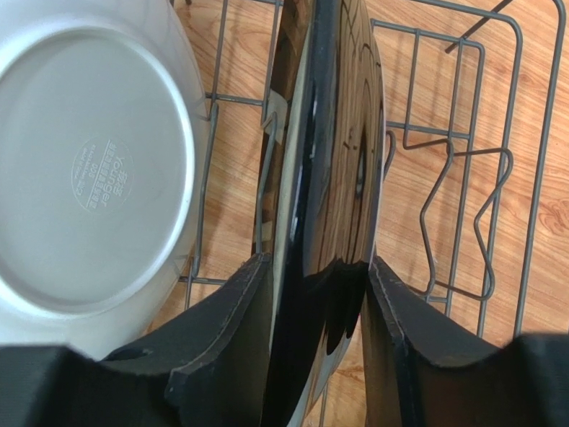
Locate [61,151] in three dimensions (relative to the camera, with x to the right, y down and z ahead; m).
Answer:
(-0.079, -0.022, 0.170)

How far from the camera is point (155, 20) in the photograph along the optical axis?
8.28 inches

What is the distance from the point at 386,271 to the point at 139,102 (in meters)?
0.134

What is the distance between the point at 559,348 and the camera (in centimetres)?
3.3

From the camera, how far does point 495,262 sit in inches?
12.86

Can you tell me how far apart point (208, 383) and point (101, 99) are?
0.145 metres

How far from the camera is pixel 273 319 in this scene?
11.7 cm

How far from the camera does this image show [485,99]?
0.320 metres

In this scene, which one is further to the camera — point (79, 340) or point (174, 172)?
point (174, 172)

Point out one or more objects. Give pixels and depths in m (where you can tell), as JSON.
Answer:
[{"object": "dark-rimmed plate", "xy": [326, 118]}, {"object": "leaning white plate", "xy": [65, 161], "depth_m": 0.172}]

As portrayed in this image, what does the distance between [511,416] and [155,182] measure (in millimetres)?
196

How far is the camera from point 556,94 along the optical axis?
1.073 feet

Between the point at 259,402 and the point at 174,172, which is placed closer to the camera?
the point at 259,402

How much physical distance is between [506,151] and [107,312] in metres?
0.271

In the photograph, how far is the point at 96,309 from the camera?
0.192 meters

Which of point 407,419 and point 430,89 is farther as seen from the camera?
point 430,89

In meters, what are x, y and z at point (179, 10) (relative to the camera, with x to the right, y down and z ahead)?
(-0.065, -0.127, 0.294)

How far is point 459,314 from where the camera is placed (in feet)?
1.066
